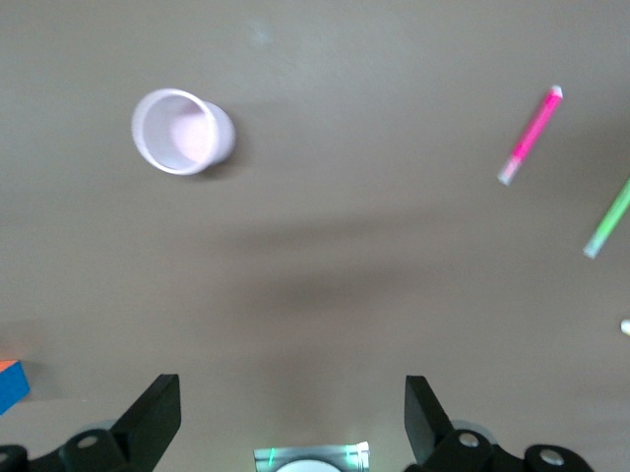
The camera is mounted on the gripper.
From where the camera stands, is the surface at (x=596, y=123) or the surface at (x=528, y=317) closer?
surface at (x=596, y=123)
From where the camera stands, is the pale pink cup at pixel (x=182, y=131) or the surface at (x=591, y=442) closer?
pale pink cup at pixel (x=182, y=131)
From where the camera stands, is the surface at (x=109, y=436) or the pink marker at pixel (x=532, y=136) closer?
surface at (x=109, y=436)
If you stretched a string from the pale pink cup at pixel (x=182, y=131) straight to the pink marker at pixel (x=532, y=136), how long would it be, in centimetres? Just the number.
45.2
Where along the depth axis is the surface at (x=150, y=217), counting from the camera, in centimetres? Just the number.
53.8
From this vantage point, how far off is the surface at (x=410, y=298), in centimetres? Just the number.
56.6
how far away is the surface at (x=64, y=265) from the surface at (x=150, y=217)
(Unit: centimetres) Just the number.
15.7
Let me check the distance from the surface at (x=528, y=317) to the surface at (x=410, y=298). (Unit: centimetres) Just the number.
18.2
